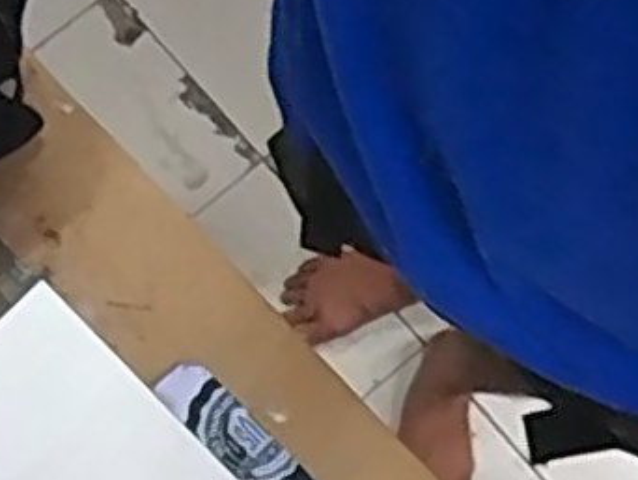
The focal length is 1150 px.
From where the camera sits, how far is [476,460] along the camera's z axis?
52.67 inches

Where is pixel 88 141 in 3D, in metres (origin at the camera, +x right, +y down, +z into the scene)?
(-0.118, -0.050, 0.578)

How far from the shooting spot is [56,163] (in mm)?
575

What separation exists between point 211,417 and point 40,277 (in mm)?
110

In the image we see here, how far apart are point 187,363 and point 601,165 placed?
0.300 metres

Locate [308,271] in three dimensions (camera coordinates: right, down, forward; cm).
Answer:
(-1.3, 3.8, 137.4)

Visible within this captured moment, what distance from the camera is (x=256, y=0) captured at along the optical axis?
56.38 inches

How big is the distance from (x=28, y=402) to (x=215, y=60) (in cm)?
91.1

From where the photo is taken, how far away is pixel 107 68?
4.666 feet

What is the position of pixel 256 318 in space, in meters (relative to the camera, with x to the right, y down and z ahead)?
(-0.031, 0.039, 0.562)

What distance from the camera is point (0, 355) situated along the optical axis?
54.7 centimetres

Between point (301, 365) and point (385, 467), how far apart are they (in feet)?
0.208

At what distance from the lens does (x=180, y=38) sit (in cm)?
143.8

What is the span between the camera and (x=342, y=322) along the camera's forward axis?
135.8cm

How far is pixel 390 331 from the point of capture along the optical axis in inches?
53.77

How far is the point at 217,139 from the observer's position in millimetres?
1415
